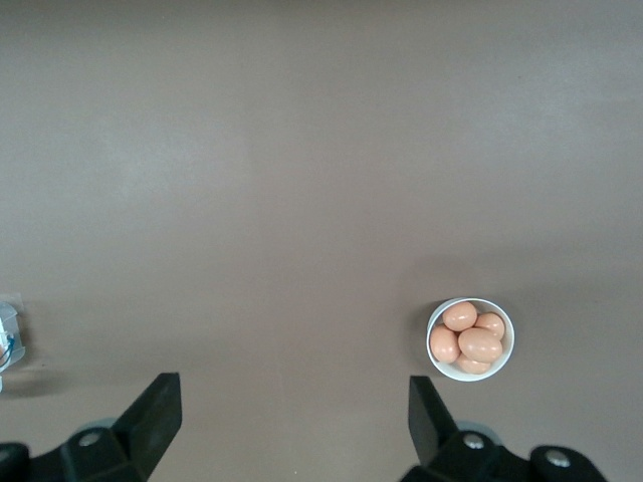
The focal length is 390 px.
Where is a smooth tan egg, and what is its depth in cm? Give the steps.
Location: (458, 316)
Opposite edges: (445, 324), (475, 309)
Size in pixels = sqrt((475 - 445)^2 + (324 - 309)^2) = 34 px
Real size: about 4.7 cm
Depth = focal length * real size / size in pixels = 390 * 4.7 / 34 = 53.9 cm
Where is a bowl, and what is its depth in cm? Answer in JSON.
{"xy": [452, 371], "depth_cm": 53.8}
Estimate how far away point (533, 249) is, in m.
0.551
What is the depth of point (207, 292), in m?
0.574
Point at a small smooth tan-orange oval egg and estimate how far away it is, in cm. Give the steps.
Location: (478, 343)
Opposite edges: (458, 344), (500, 344)
Size in pixels = 500 - 458 = 42 px
Real size: about 5.2 cm
Depth = focal length * real size / size in pixels = 390 * 5.2 / 42 = 48.3 cm
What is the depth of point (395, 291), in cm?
56.5
